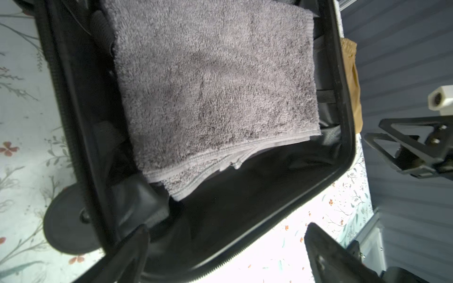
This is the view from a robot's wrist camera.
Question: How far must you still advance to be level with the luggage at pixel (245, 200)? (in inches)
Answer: 3.4

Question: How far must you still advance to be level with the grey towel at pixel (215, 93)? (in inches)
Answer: 5.4

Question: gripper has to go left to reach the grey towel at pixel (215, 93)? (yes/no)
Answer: yes

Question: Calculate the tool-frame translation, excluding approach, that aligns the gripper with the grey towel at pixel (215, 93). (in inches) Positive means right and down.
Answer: [-0.4, -1.9]

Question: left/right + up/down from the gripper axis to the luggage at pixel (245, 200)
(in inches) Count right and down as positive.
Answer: [1.0, 2.5]

